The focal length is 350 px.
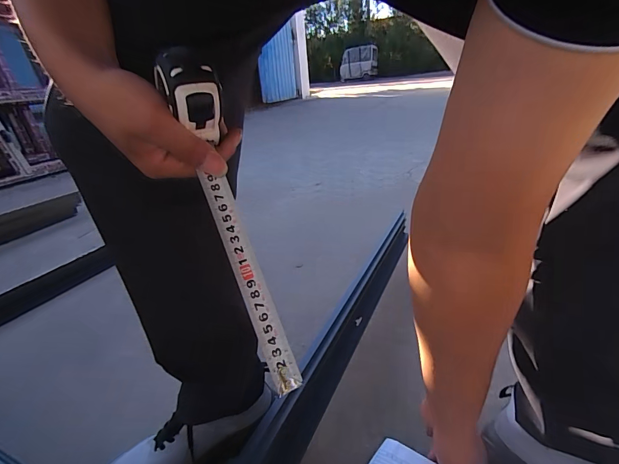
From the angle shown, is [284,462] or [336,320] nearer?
[284,462]

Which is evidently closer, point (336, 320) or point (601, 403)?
point (601, 403)

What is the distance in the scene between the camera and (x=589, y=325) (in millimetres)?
383

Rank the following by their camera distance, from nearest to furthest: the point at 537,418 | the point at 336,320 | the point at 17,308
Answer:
the point at 537,418, the point at 336,320, the point at 17,308

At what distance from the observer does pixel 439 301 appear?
0.32m

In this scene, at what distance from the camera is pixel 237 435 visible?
1.807ft

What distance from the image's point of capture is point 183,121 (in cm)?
27.8

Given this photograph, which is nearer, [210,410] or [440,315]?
[440,315]

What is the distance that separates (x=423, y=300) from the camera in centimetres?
33.9

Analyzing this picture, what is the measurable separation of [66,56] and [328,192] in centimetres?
195.4

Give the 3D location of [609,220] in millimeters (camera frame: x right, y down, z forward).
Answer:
(314, -12, 368)

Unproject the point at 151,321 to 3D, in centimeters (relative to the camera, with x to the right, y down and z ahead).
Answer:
(-20.9, 11.9, 46.5)

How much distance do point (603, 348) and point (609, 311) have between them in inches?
1.60

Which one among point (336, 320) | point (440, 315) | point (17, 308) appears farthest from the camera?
point (17, 308)

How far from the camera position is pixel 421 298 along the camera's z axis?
0.34 m

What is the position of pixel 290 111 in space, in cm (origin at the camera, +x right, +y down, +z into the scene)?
(-14.6, -95.0, 277.0)

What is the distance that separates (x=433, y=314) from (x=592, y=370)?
20.9 centimetres

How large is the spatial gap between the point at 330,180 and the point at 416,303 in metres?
2.00

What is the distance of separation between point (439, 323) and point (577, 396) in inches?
8.29

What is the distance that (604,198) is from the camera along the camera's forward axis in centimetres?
37.1

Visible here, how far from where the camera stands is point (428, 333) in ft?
1.16

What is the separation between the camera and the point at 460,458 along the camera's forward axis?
0.41 m

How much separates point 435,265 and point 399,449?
1.106 ft
